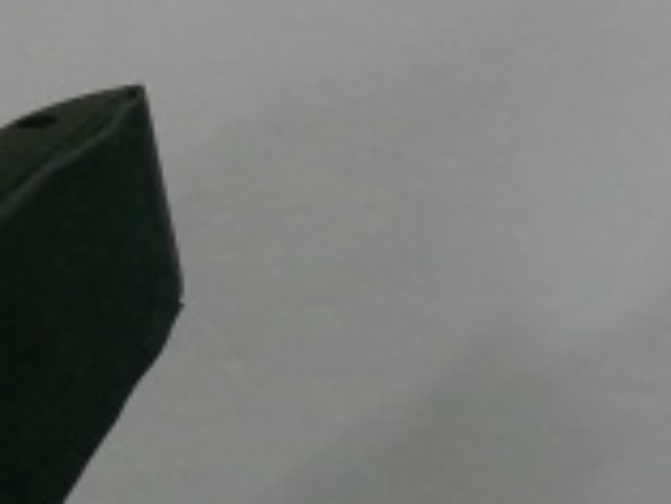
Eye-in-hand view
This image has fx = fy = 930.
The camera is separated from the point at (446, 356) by 14.1 centimeters.
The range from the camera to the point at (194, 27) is 18.0 centimeters.
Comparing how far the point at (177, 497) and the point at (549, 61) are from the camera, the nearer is the point at (177, 497).
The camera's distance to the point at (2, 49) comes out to 18.4 centimeters.
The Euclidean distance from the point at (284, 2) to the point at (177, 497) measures 9.3 centimeters.
